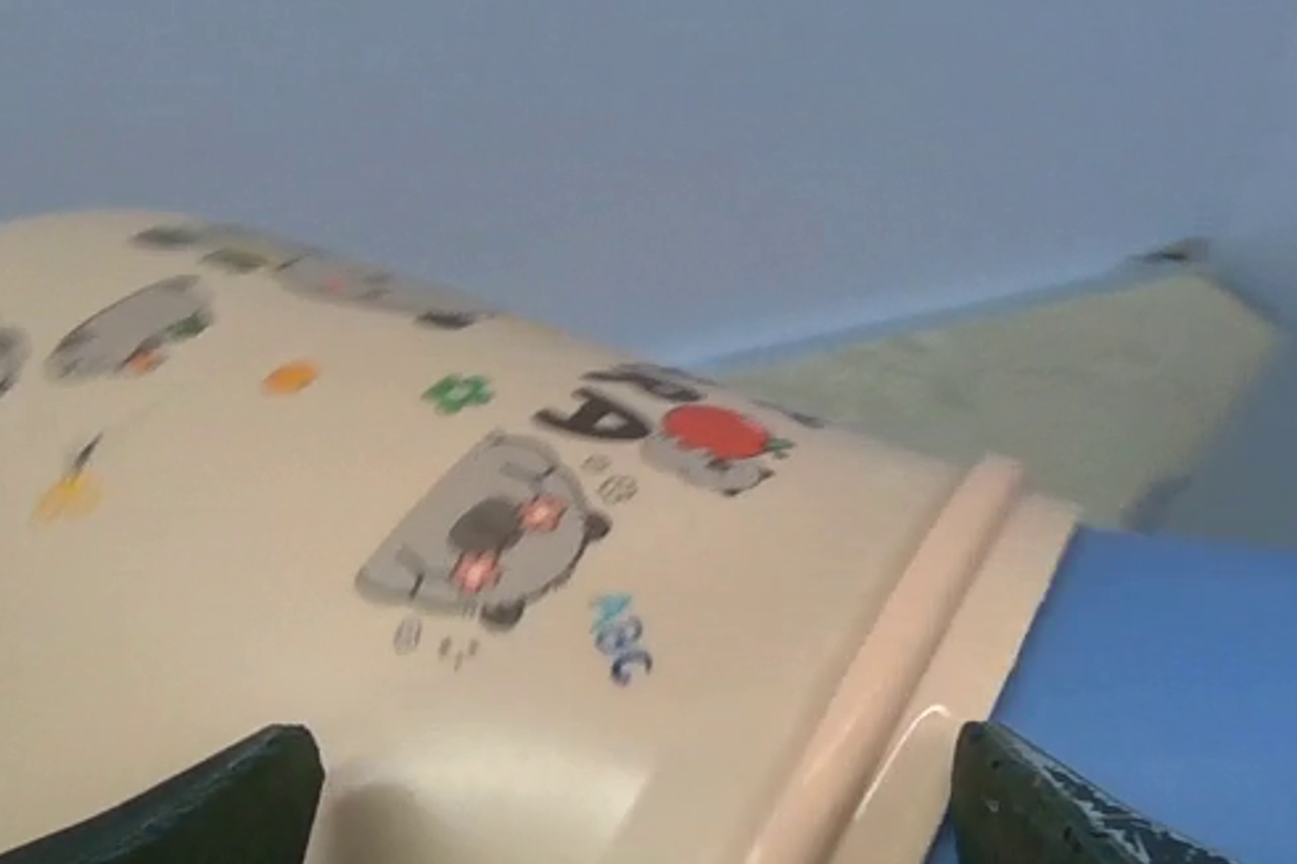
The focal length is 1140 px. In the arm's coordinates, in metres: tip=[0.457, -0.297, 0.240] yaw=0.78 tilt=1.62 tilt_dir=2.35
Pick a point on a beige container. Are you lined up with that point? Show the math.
Beige container: at (217, 577)
Going straight down, the gripper lands at: (635, 745)
Error right in the picture ≈ -0.062 m
Error up in the picture ≈ 0.028 m
Picture right, in the arm's axes = (cos(yaw), sin(yaw)) = (cos(0.78), sin(0.78)) = (0.711, 0.703)
Picture up, in the arm's axes = (-sin(yaw), cos(yaw)) = (-0.703, 0.711)
Move = error right × picture right + error up × picture up = -0.062 × (0.711, 0.703) + 0.028 × (-0.703, 0.711) = (-0.064, -0.024) m
New position = tip + move = (0.457, -0.297) + (-0.064, -0.024) = (0.393, -0.321) m
Length of the move = √((-0.064)² + (-0.024)²) = 0.068 m
Lined up (within 0.02 m)? 0.068 ≥ 0.02, so no
